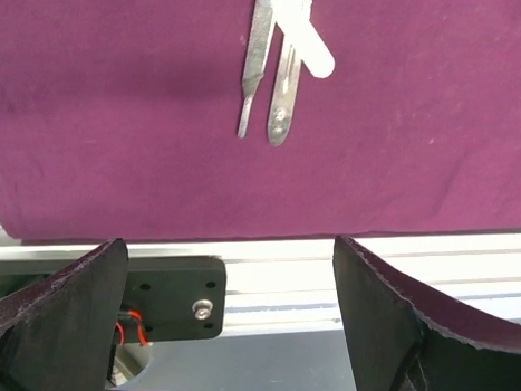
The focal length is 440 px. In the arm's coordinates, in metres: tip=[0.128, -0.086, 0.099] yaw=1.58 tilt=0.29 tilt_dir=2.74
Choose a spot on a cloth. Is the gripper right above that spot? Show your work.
Cloth: at (89, 20)
Spot straight below the gripper: (216, 124)
Error right in the image ~ -0.053 m
Error up in the image ~ 0.052 m
Image right, in the arm's axes = (cos(yaw), sin(yaw)) = (cos(1.58), sin(1.58)) = (-0.009, 1.000)
Image up, in the arm's axes = (-sin(yaw), cos(yaw)) = (-1.000, -0.009)
Move = error right * image right + error up * image up = -0.053 * (-0.009, 1.000) + 0.052 * (-1.000, -0.009) = (-0.052, -0.053) m
Target = tip + move = (0.128, -0.086) + (-0.052, -0.053) = (0.076, -0.139) m
Length of the move = sqrt((-0.052)**2 + (-0.053)**2) = 0.074 m
Lined up (within 0.02 m)? 0.074 >= 0.02, so no
